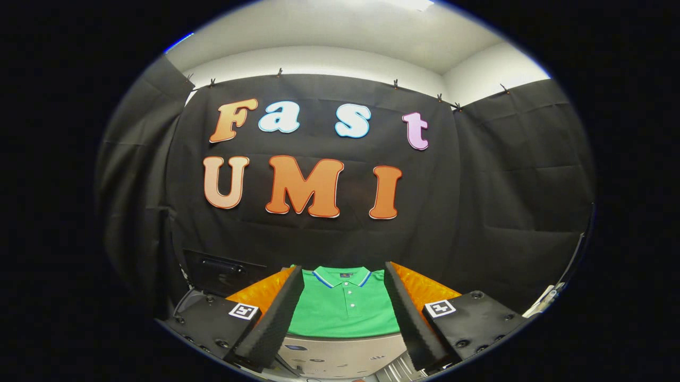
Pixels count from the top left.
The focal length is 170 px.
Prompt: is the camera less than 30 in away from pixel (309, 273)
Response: Yes.

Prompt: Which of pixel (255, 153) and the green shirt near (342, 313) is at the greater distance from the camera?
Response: Pixel (255, 153), it's more distant.

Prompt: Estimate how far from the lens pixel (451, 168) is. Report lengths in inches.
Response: Maybe 38.9 in.

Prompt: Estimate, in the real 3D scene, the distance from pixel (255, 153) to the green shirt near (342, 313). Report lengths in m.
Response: Around 0.868 m.

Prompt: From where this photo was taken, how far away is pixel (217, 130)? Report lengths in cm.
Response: Estimated at 72.5 cm.

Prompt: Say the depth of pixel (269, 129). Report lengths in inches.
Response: About 31.1 in.

